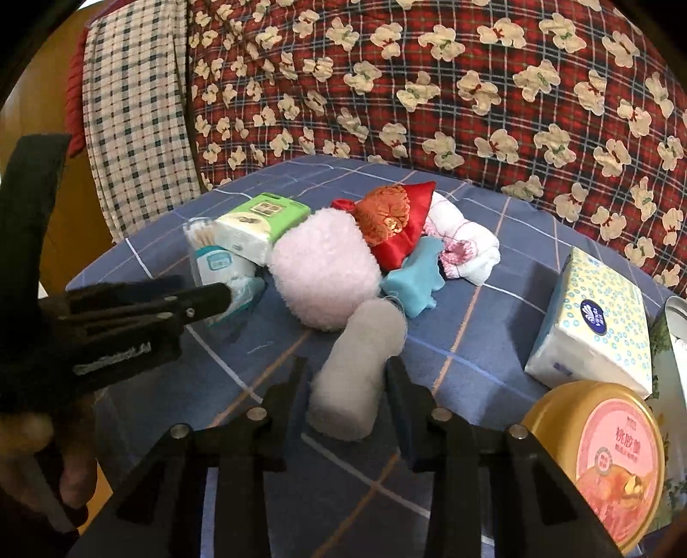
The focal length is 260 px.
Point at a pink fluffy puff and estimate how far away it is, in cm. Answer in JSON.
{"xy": [323, 266], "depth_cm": 15.6}
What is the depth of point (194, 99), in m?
0.580
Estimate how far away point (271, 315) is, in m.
0.188
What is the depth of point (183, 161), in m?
0.687
